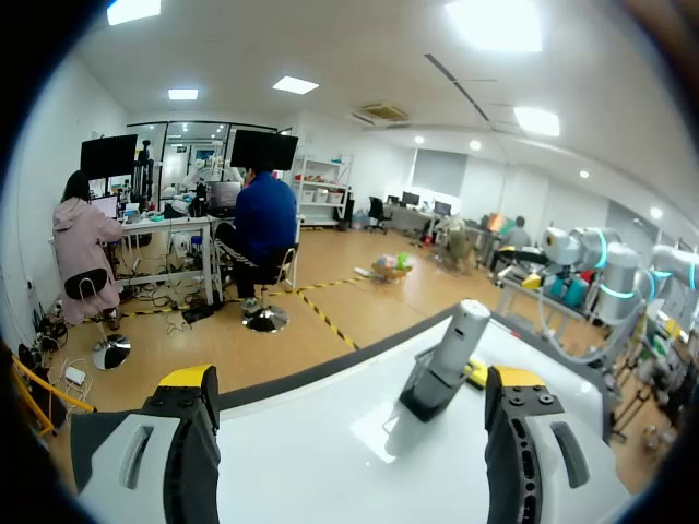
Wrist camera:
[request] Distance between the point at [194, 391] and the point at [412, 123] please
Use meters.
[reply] About 5.067 meters
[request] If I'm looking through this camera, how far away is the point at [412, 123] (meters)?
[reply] About 3.932 meters
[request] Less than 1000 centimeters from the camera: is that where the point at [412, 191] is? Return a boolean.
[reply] True
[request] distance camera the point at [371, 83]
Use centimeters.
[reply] About 244.6 centimeters
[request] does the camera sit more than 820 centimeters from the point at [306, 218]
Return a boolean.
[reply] False
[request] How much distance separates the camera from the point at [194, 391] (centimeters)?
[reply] About 6.3 centimeters
